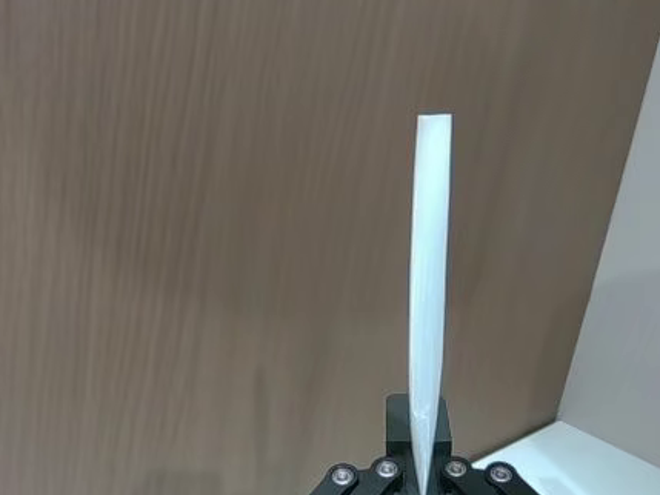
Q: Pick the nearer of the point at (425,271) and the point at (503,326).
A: the point at (425,271)
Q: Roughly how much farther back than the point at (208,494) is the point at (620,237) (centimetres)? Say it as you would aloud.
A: thirty centimetres
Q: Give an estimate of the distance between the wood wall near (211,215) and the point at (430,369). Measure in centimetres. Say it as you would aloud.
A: twenty centimetres
